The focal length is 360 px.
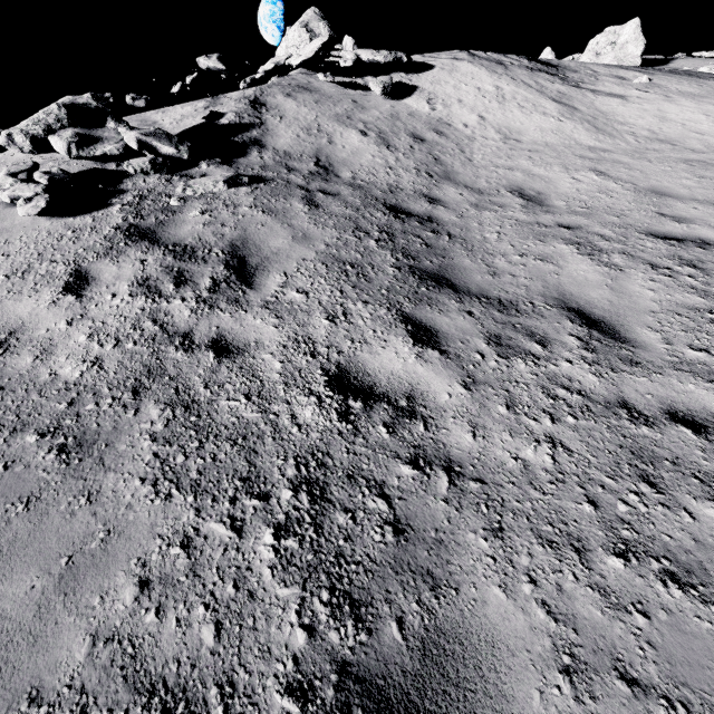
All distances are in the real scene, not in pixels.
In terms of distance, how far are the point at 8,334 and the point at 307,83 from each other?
11509mm

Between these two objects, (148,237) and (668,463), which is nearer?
(668,463)

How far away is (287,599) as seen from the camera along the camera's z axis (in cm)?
196

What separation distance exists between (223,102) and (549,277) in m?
10.1

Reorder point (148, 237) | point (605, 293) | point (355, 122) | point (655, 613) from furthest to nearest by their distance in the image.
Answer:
point (355, 122) > point (148, 237) > point (605, 293) > point (655, 613)

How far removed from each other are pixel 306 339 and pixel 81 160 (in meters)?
7.28

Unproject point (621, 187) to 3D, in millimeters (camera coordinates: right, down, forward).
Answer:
(5340, -3407, 7195)

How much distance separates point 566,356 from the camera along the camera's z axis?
3572 mm

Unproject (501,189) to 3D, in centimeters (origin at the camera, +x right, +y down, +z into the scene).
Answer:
(299, -347, 738)

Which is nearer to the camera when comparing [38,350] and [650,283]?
[38,350]

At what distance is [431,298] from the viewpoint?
425 cm

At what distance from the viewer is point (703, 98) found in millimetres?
11812

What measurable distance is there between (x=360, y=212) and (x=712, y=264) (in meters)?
5.06

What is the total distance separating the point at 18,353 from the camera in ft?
11.6

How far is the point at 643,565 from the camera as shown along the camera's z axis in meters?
2.12

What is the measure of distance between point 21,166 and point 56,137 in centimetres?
83

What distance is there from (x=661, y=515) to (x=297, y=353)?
3.03m

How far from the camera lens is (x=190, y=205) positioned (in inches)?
226

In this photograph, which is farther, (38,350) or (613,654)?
(38,350)

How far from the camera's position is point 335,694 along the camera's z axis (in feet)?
5.45

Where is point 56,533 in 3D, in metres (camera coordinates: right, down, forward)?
(-1.86, 1.09, 2.21)

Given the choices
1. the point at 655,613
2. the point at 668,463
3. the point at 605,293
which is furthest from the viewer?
the point at 605,293

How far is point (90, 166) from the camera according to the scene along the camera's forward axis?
274 inches
